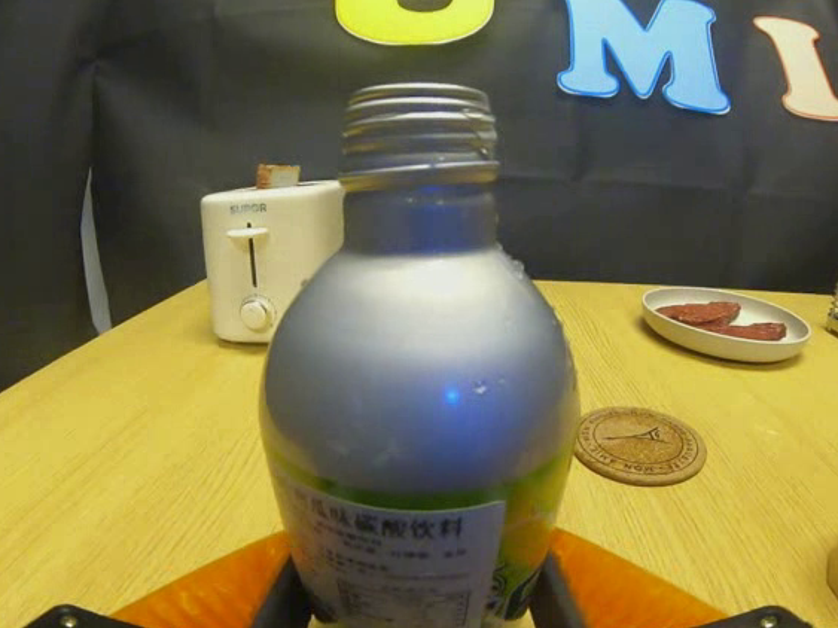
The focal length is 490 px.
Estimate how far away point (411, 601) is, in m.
0.09
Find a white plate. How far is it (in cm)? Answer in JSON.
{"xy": [703, 341], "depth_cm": 38.8}
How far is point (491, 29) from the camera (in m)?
0.60
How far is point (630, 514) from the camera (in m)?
0.20
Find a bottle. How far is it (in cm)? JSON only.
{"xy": [419, 401], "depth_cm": 7.3}
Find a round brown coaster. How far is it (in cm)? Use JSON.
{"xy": [637, 445], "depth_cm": 25.4}
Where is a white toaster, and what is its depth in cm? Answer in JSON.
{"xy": [273, 226], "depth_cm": 36.9}
